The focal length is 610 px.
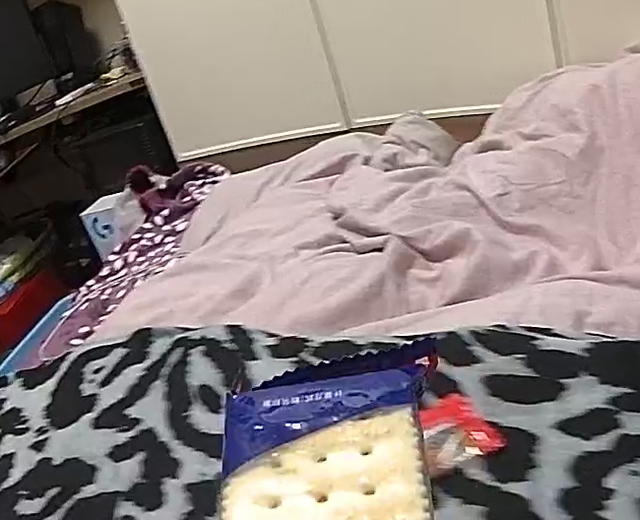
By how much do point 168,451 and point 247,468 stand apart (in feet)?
0.529

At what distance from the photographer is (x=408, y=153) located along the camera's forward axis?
104.8cm

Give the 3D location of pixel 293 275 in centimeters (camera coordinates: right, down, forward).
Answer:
(-2.9, 1.7, 67.0)

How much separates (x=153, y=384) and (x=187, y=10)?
3.755ft

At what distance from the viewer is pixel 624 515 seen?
0.587ft

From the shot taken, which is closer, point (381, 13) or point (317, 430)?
point (317, 430)

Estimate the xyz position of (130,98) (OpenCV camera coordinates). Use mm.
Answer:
(-495, -448, 1532)

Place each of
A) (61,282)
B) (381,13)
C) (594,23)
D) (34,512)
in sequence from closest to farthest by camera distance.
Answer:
(34,512), (594,23), (381,13), (61,282)

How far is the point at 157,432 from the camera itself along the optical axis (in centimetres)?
28.5

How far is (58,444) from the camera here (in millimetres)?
298

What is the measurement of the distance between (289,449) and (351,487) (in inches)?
0.68

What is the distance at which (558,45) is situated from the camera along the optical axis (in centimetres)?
105.7

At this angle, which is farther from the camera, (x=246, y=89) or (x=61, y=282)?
(x=61, y=282)

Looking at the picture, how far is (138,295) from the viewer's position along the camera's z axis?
748mm

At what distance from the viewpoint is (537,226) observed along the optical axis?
0.671m

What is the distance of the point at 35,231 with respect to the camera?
1884 mm

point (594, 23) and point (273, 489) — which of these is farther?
point (594, 23)

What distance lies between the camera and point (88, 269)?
161.9 centimetres

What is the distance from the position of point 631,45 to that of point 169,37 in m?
0.965

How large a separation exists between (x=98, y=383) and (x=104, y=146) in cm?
128.9

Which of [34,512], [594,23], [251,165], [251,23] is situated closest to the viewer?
[34,512]

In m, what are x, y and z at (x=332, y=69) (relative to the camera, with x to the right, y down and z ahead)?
(0.025, -0.405, 1.237)

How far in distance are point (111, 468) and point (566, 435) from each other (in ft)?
0.694
